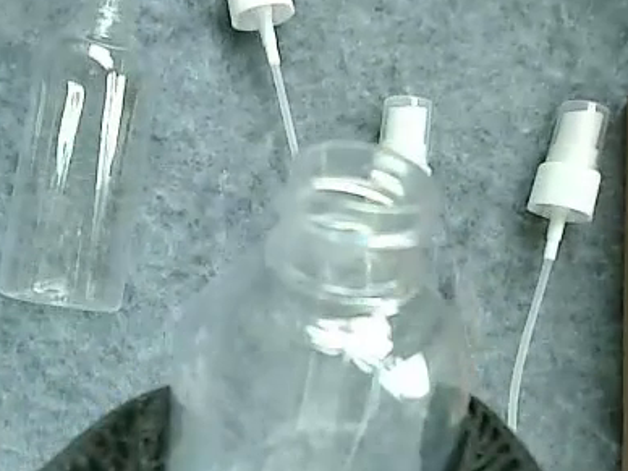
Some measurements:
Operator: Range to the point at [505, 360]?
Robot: 27.5 cm
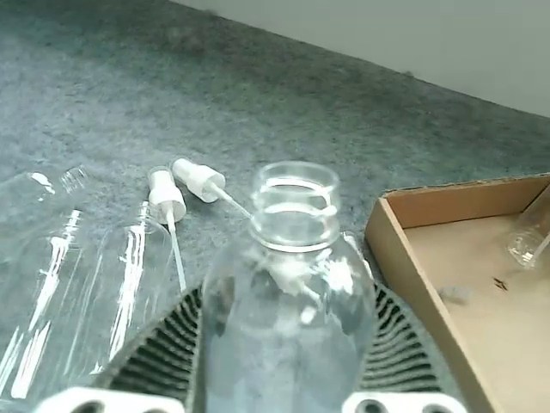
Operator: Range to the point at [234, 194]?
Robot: 29.3 cm
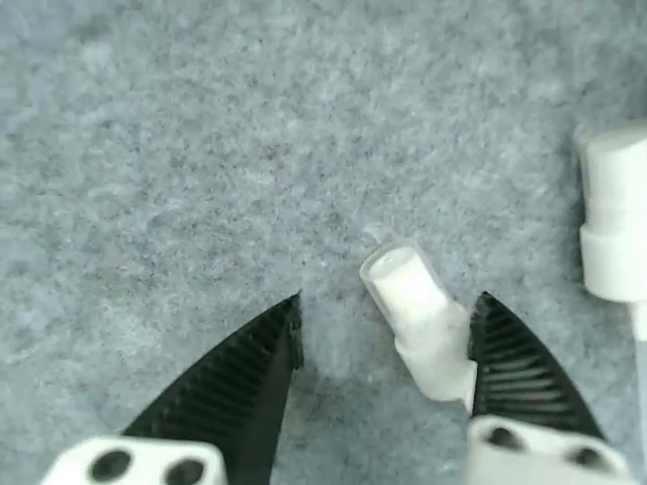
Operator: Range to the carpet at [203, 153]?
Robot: 12.7 cm
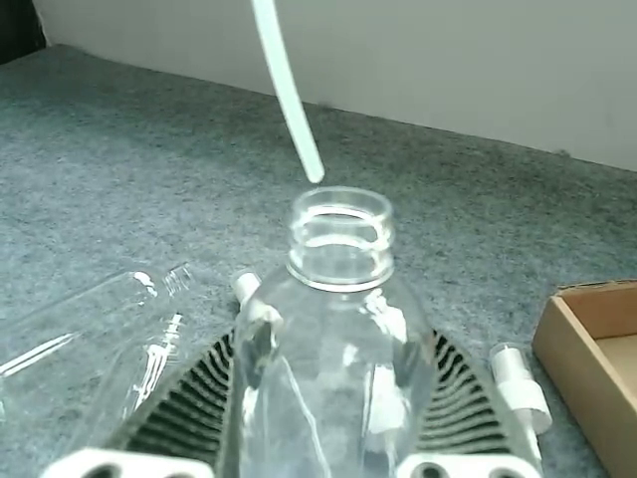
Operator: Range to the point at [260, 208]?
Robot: 34.8 cm
